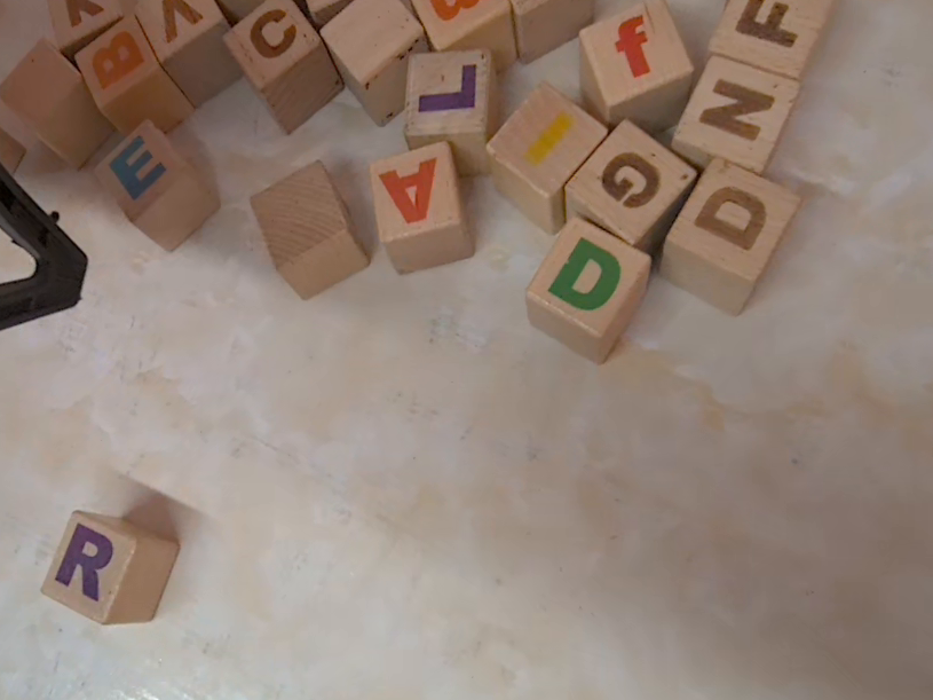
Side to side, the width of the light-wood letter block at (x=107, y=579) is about 3.9 cm.
